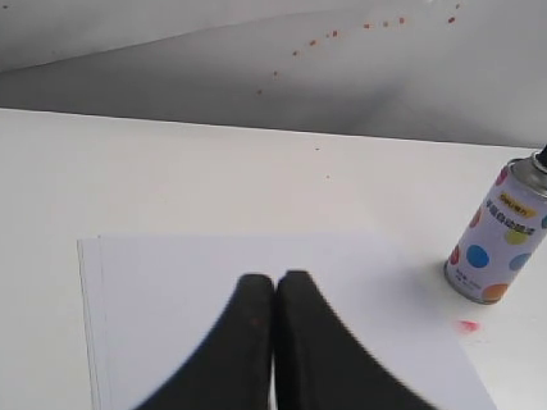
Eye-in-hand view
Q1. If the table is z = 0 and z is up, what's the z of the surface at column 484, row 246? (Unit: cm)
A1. around 6.2 centimeters

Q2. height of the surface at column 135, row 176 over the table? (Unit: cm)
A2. around 0.0 centimeters

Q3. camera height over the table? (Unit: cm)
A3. around 39.8 centimeters

